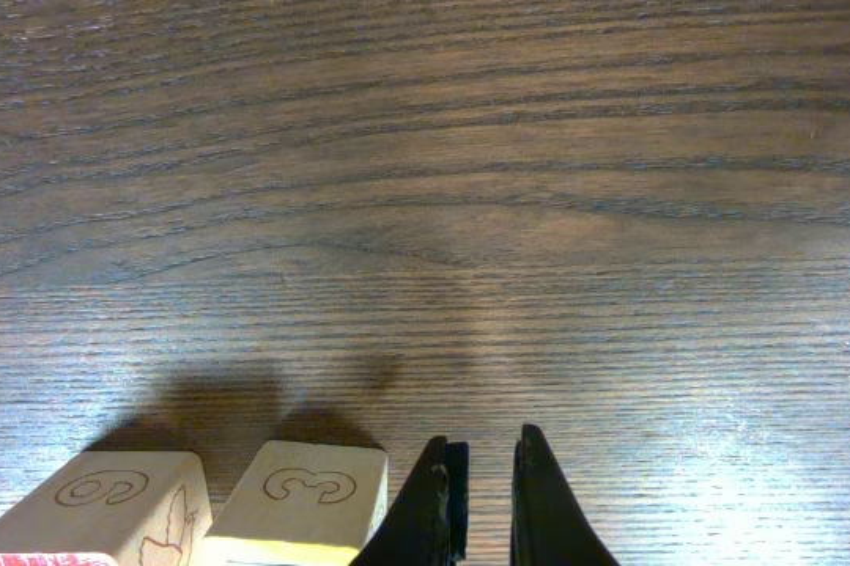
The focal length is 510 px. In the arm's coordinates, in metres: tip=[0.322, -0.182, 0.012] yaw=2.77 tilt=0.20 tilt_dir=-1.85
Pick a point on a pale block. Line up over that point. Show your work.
Pale block: pixel (304, 510)
Where the gripper would land: (469, 407)
Error right in the image ≈ -0.033 m
Error up in the image ≈ -0.013 m
Image right, in the arm's axes = (cos(yaw), sin(yaw)) = (cos(2.77), sin(2.77)) = (-0.932, 0.363)
Image up, in the arm's axes = (-sin(yaw), cos(yaw)) = (-0.363, -0.932)
Move = error right × image right + error up × image up = -0.033 × (-0.932, 0.363) + (-0.013) × (-0.363, -0.932) = (0.035, 0.000) m
Goal = tip + move = (0.322, -0.182) + (0.035, 0.000) = (0.357, -0.182) m
Distance to move = √(0.035² + 0.000²) = 0.035 m
Lined up before moving (within 0.02 m)? 0.035 ≥ 0.02, so no
